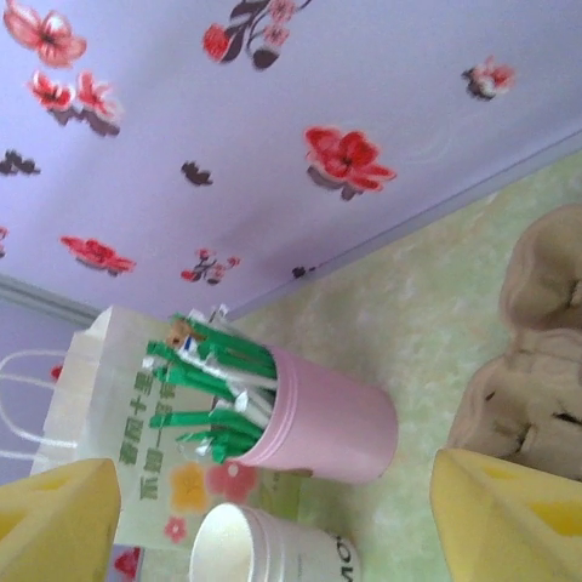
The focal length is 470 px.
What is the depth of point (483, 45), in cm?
39.1
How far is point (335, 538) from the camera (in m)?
0.44
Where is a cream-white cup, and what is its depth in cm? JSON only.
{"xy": [287, 558], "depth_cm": 38.2}
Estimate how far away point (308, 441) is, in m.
0.41
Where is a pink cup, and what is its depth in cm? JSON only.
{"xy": [332, 429], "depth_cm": 41.8}
